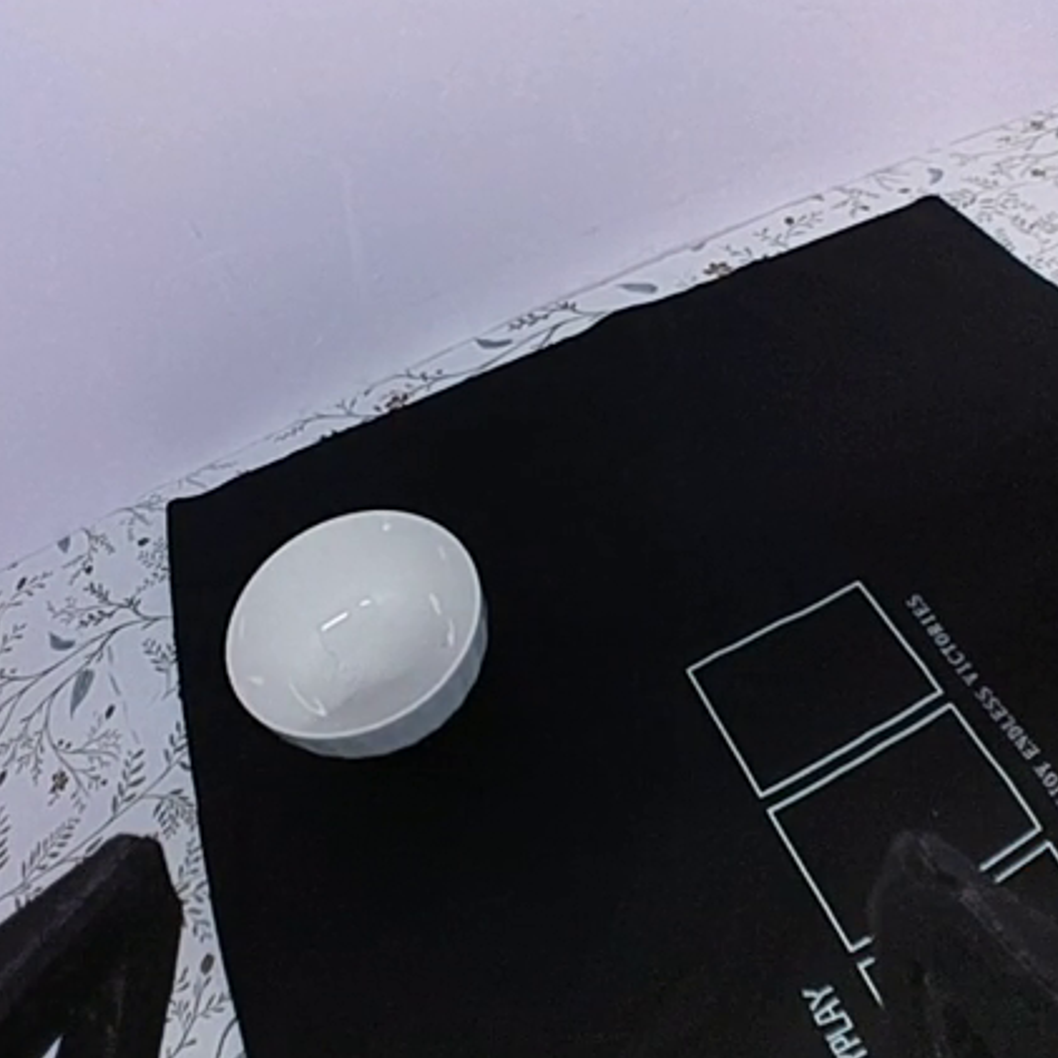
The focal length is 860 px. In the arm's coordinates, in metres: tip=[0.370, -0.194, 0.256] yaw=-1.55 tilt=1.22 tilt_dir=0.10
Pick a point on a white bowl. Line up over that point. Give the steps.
White bowl: at (358, 634)
Spot straight below the gripper: (646, 1042)
Offset right in the picture ≈ -0.124 m
Offset up in the picture ≈ 0.189 m
Picture right, in the arm's axes = (cos(yaw), sin(yaw)) = (cos(-1.55), sin(-1.55)) = (0.021, -1.000)
Picture up, in the arm's axes = (-sin(yaw), cos(yaw)) = (1.000, 0.021)
Move = offset right * picture right + offset up * picture up = -0.124 * (0.021, -1.000) + 0.189 * (1.000, 0.021) = (0.186, 0.128) m
Goal = tip + move = (0.370, -0.194) + (0.186, 0.128) = (0.556, -0.066) m
Distance to move = sqrt(0.186^2 + 0.128^2) = 0.226 m
Lined up before the move (within 0.02 m)? 0.226 >= 0.02, so no
